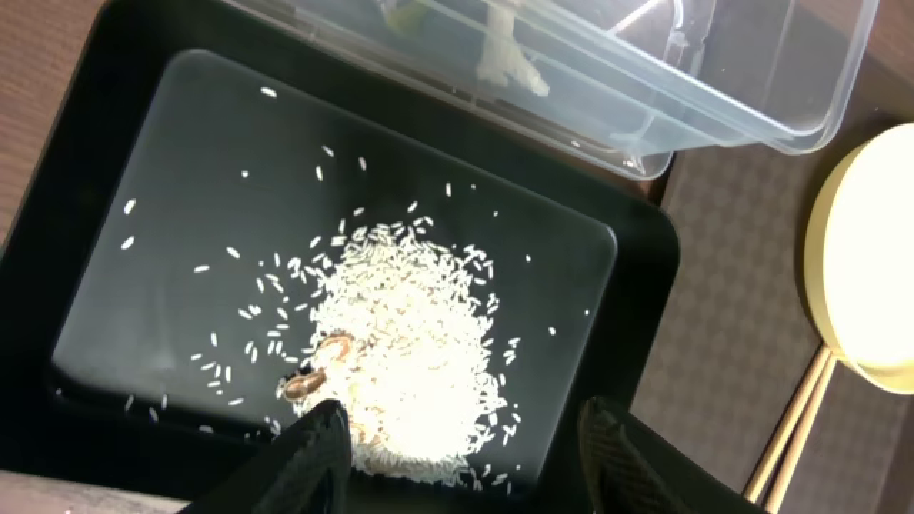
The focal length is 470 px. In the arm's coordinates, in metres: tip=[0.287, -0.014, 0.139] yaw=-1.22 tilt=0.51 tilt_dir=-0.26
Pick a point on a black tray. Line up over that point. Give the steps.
Black tray: pixel (67, 441)
Where the gripper would land: (370, 313)
Offset right in the picture: about -0.122 m
Offset up in the picture: about -0.045 m
Picture right, in the arm's axes = (cos(yaw), sin(yaw)) = (cos(-1.22), sin(-1.22)) = (0.344, -0.939)
Picture up, in the arm's axes = (-sin(yaw), cos(yaw)) = (0.939, 0.344)
Move = offset right * picture right + offset up * picture up = -0.122 * (0.344, -0.939) + (-0.045) * (0.939, 0.344) = (-0.084, 0.099) m
Target = tip + move = (0.287, -0.014) + (-0.084, 0.099) = (0.203, 0.085) m
Distance to move = sqrt((-0.084)^2 + 0.099^2) = 0.130 m
Lined up to begin with (within 0.02 m)? 0.130 >= 0.02, so no
